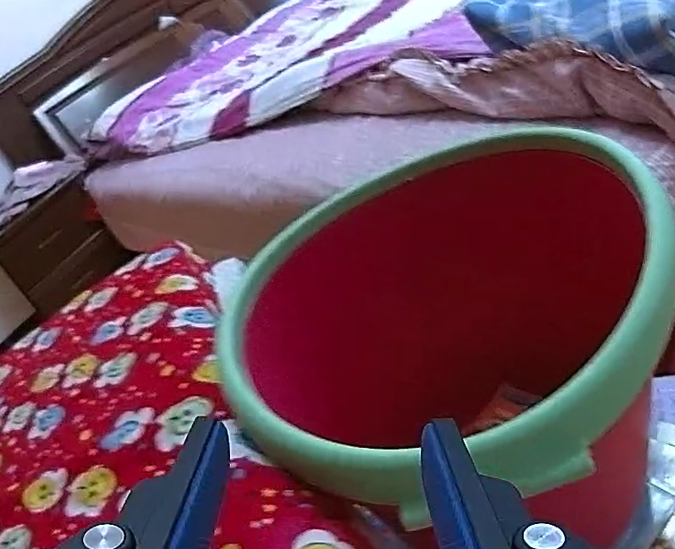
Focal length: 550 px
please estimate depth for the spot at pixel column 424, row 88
It's 29.1 inches away.
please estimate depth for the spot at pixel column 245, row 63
It's 72.6 inches away.
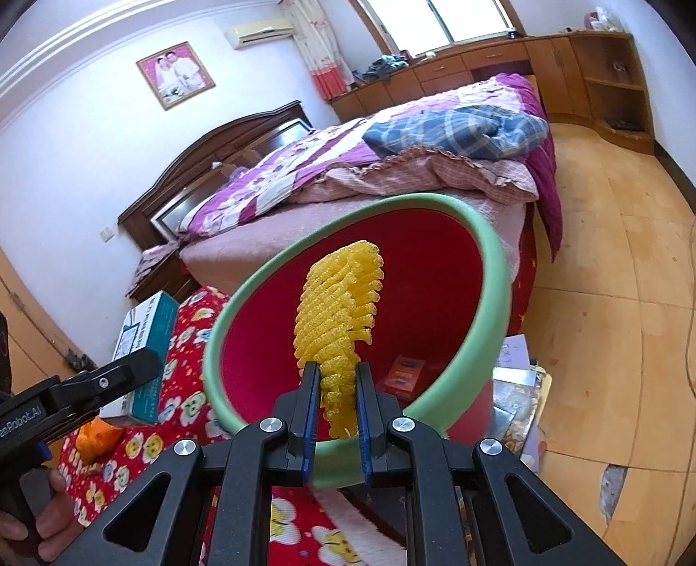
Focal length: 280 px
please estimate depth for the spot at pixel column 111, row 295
It's 61.0 inches away.
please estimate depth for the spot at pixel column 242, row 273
It's 41.5 inches away.
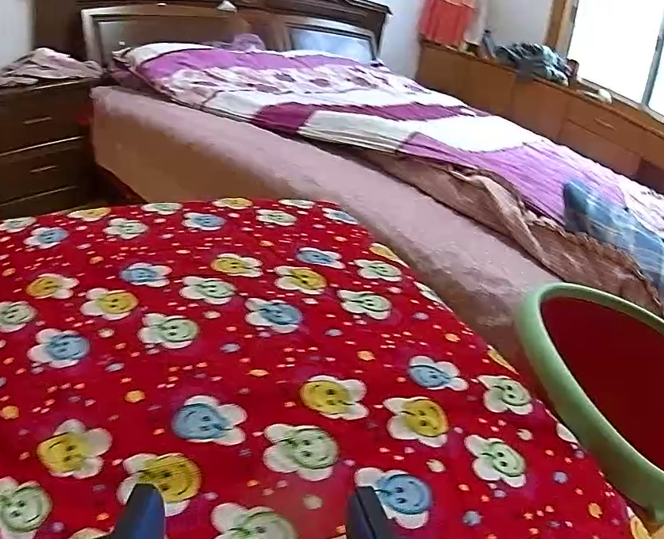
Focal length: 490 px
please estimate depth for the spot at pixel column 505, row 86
It's 117.0 inches away.
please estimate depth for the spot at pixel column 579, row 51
It's 117.8 inches away.
